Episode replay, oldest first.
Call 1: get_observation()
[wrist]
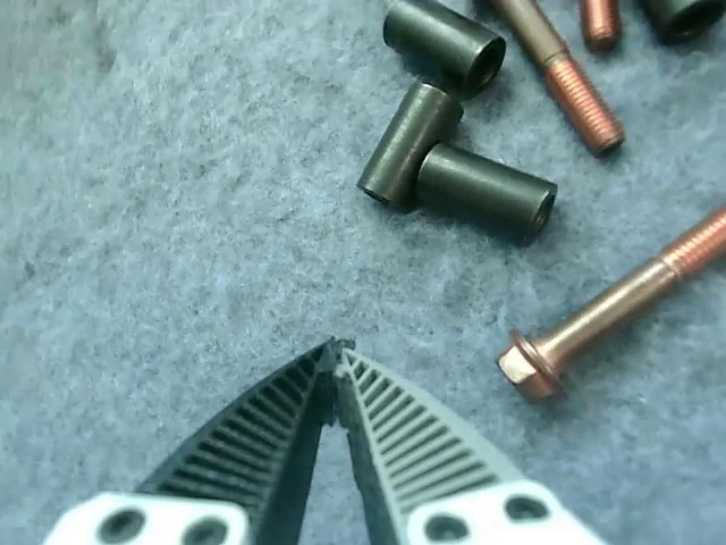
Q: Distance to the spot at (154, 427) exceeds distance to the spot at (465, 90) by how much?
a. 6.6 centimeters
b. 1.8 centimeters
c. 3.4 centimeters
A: c
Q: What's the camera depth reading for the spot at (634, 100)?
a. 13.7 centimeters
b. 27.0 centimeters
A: a
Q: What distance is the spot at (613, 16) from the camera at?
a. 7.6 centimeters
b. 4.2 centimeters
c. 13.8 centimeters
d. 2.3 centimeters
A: c
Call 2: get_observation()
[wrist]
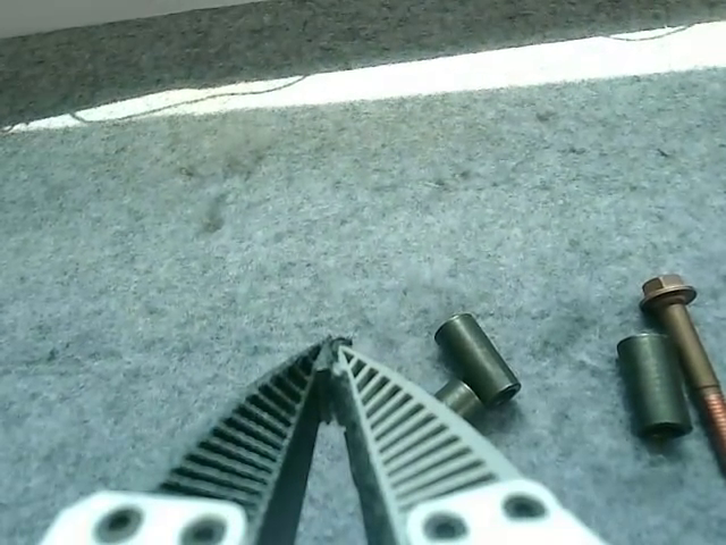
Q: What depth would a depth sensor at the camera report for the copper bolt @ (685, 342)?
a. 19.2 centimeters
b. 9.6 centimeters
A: a
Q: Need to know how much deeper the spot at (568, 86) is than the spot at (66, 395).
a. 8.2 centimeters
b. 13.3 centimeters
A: a
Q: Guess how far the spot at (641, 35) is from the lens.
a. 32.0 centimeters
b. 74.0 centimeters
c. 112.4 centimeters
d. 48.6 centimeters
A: a
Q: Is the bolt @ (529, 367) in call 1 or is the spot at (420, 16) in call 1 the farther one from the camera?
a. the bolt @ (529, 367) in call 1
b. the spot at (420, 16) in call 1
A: b
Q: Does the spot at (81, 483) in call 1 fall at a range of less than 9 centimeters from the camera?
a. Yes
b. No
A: b
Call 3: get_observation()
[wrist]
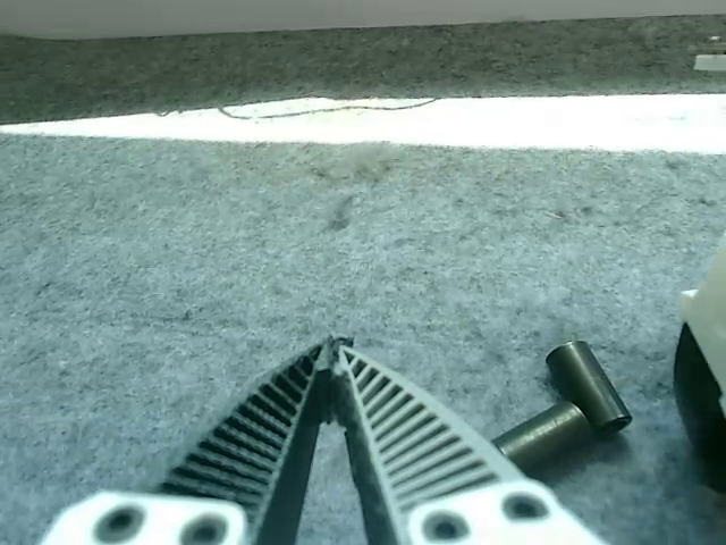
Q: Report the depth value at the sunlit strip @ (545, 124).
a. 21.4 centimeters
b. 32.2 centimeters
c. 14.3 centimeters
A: b
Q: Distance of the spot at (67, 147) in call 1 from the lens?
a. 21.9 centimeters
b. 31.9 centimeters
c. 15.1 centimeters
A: a
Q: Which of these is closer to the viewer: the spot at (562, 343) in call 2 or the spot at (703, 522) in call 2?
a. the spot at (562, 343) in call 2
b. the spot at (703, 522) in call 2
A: b
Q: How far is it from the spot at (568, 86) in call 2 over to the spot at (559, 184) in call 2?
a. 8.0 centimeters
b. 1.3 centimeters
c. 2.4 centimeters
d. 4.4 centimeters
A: a
